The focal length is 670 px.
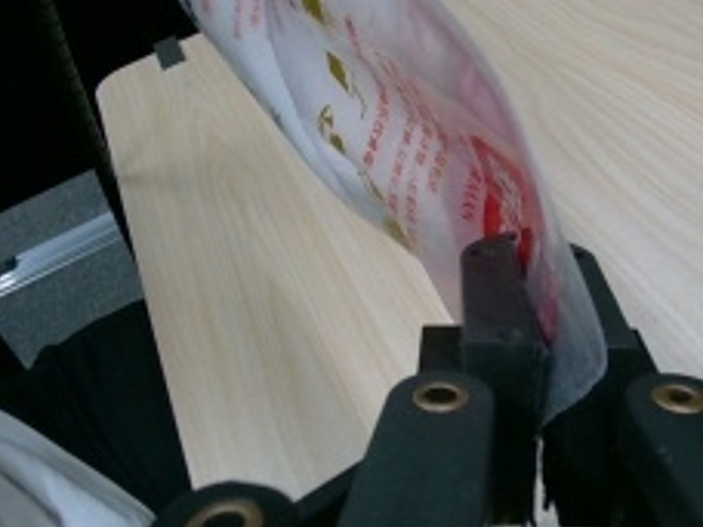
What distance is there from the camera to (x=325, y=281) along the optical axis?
0.370 m

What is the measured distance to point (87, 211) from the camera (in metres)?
1.512

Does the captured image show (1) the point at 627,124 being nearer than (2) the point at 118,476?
Yes

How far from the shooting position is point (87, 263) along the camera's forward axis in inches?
55.79

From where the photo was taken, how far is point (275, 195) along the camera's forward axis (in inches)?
16.80

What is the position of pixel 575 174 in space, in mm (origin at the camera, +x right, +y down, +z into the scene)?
(124, -50, 358)

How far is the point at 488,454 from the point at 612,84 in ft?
1.262

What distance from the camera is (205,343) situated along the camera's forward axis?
0.371m

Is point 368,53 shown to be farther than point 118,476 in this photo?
No

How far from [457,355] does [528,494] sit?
0.068ft

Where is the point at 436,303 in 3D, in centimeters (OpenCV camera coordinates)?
(4.4, 2.0, 33.8)

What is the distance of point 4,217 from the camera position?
158.6 centimetres

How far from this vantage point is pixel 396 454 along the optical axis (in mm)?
65

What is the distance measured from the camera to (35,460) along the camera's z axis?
0.404 metres

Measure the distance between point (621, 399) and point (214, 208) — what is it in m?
0.388

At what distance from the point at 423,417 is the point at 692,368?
245 mm

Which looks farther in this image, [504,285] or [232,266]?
[232,266]

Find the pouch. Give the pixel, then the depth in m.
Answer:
(402, 140), 0.142 m
